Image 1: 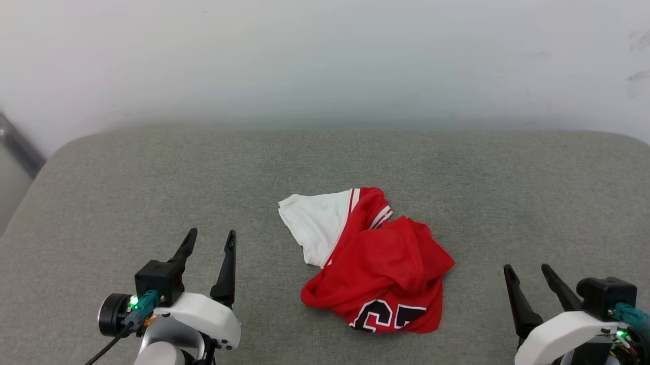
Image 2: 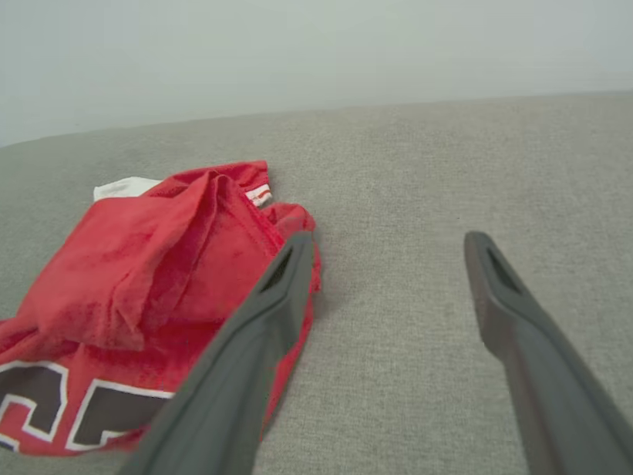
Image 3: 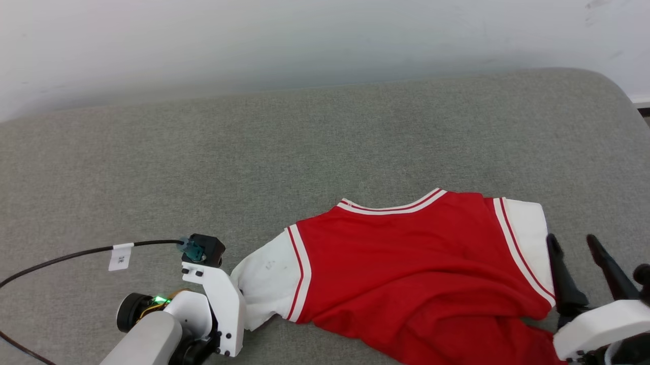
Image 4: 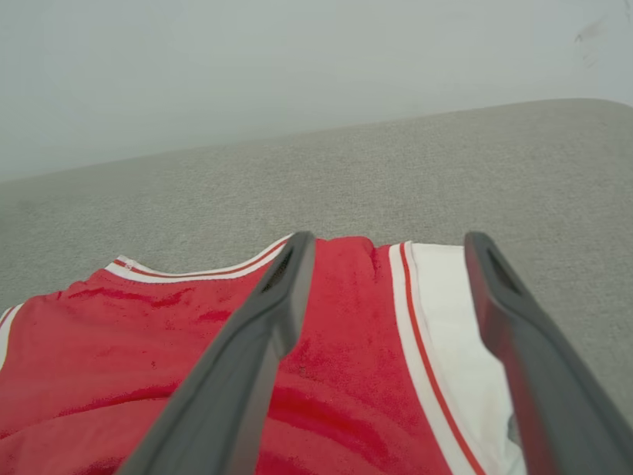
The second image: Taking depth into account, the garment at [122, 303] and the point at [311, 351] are 98mm apart.
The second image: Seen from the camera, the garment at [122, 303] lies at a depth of 168mm.
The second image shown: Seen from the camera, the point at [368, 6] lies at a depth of 503mm.
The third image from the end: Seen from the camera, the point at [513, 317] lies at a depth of 72mm.
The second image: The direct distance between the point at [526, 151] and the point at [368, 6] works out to 345mm.
